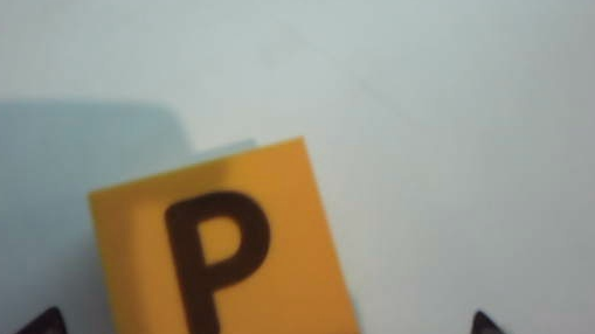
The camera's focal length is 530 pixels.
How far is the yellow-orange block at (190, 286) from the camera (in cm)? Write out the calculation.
Physical size ~ 4.8 cm
Edge pixels: (112, 307), (333, 249)
Size in the image = sqrt((333 - 112)**2 + (307 - 249)**2) = 228 px
Distance from the camera = focal length * physical size / size in the image = 530 * 4.8 / 228 = 11.2 cm
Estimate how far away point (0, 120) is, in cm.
15.8
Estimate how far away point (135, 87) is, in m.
0.17
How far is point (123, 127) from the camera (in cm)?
16.6
